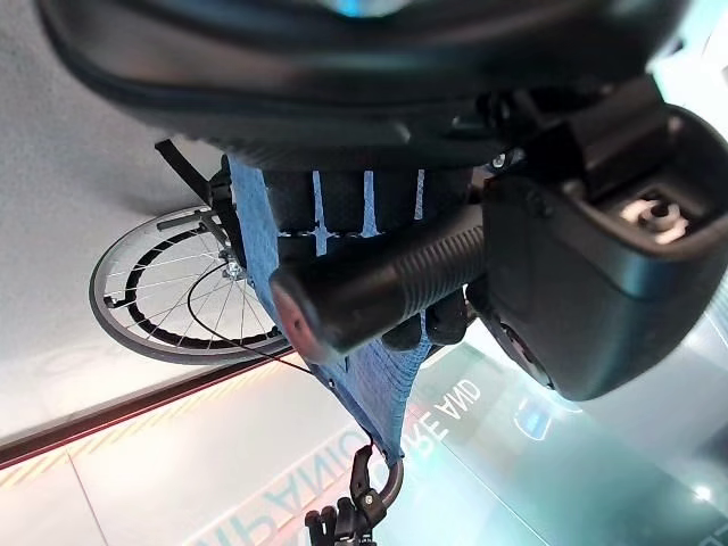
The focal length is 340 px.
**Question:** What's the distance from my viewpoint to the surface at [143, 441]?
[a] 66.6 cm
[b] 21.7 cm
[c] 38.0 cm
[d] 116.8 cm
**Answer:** [d] 116.8 cm

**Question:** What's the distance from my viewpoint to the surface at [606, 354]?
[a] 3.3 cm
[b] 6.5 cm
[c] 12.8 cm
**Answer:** [b] 6.5 cm

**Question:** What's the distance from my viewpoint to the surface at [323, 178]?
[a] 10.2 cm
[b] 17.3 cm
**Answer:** [a] 10.2 cm

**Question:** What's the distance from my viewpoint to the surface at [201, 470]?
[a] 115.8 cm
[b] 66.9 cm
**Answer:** [a] 115.8 cm

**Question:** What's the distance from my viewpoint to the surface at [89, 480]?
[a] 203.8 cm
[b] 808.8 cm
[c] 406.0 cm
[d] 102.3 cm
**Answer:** [d] 102.3 cm

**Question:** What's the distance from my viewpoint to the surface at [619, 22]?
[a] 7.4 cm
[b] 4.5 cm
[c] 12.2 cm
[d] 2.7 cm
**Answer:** [b] 4.5 cm

